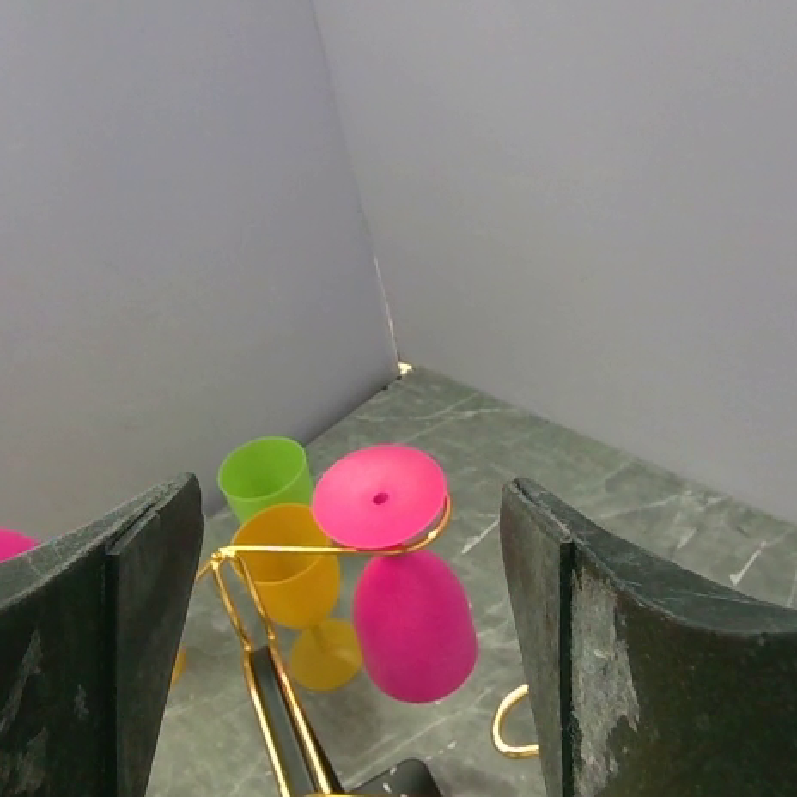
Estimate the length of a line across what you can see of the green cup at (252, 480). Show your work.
Real span ~ 8.2 cm
Opposite edges: (222, 489), (307, 464)
Apparent span = sqrt((307 - 222)**2 + (489 - 464)**2) = 89 px
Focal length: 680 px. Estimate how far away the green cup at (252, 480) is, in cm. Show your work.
Distance from the camera = focal length * real span / apparent span = 680 * 8.2 / 89 = 62.7 cm
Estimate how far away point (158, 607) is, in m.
0.118
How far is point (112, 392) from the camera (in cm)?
72.2
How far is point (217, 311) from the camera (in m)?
0.776
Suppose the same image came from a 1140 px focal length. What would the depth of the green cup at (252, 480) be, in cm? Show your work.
Distance from the camera = focal length * real span / apparent span = 1140 * 8.2 / 89 = 105.0 cm
